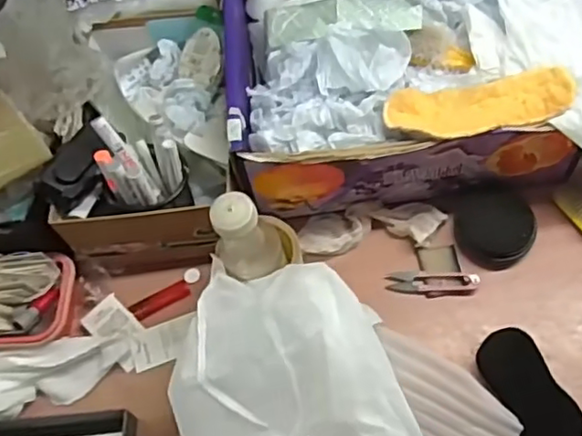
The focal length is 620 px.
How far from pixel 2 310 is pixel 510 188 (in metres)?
0.567

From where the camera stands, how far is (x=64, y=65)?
2.323 feet

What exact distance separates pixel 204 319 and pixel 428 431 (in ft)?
0.772

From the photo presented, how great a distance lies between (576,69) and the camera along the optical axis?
2.001 ft

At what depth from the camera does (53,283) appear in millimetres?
702

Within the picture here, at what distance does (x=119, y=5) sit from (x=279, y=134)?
0.305 metres

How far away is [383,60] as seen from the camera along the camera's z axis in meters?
0.653

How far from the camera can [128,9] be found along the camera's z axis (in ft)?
2.618

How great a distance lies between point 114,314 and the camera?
0.712 metres

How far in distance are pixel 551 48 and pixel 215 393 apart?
0.477 metres

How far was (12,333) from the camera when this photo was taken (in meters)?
0.678

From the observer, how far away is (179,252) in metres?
0.724

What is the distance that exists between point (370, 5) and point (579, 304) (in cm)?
41.6

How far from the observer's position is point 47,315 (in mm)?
676

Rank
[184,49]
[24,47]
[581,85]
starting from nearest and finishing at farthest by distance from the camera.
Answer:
[581,85], [24,47], [184,49]

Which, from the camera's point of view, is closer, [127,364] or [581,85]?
[581,85]

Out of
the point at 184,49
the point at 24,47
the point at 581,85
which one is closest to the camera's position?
the point at 581,85

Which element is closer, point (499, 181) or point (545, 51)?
point (545, 51)

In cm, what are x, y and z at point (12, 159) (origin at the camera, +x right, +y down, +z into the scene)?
(-28.8, -6.4, 69.2)

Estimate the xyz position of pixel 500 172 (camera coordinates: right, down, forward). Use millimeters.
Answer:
(246, -54, 698)

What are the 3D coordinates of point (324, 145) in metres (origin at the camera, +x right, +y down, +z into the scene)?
(0.037, -0.077, 0.649)

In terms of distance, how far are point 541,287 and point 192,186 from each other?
16.86 inches
